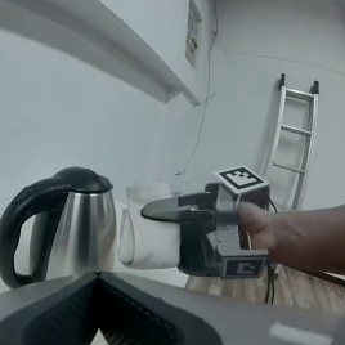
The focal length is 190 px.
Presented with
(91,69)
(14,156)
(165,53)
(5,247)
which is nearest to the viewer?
(5,247)

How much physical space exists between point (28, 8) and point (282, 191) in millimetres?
2307

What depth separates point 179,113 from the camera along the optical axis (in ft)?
5.698

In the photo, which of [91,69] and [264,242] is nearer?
[264,242]

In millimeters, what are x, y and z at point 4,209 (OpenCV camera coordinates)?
(-482, 108, 419)

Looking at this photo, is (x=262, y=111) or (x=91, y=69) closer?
(x=91, y=69)

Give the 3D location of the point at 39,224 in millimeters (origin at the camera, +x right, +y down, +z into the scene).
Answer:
(-184, 76, 224)

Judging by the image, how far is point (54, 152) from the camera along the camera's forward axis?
0.636 metres

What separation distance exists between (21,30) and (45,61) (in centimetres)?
12.9

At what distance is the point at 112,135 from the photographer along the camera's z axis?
97.8 cm

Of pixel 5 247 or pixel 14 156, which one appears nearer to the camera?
pixel 5 247

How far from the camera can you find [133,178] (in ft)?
4.424

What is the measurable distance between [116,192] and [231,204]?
39.90 inches

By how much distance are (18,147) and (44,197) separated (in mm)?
445

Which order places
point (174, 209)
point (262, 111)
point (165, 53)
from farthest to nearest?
point (262, 111)
point (165, 53)
point (174, 209)

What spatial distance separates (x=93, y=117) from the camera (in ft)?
2.620

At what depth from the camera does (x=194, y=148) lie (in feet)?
7.121

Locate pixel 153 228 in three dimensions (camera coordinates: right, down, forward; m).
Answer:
(-0.023, 0.076, 0.261)

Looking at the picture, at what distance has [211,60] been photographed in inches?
79.45

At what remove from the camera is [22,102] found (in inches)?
17.99

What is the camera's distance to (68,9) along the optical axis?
492mm

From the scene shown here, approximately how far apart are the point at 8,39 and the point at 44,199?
0.530 m

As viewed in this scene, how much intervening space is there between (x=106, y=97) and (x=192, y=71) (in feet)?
3.129
